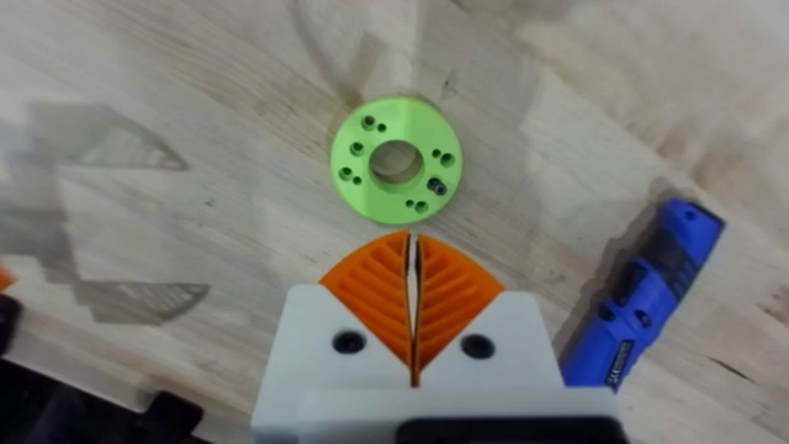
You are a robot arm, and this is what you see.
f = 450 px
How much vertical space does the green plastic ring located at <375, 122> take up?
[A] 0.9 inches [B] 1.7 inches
A
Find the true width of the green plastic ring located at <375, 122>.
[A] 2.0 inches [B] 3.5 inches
B
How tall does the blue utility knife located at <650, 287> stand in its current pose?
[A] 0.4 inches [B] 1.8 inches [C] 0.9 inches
B
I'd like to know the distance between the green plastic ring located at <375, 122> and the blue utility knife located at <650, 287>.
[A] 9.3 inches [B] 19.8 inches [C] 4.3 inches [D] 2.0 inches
A
